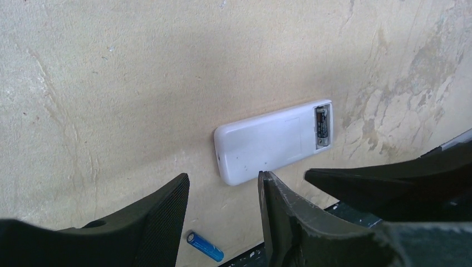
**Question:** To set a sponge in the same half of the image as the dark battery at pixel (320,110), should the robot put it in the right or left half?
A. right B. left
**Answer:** A

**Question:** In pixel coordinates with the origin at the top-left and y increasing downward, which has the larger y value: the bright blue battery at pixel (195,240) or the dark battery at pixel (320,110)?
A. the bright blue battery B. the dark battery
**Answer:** A

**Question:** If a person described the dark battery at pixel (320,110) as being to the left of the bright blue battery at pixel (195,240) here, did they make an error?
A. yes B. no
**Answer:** A

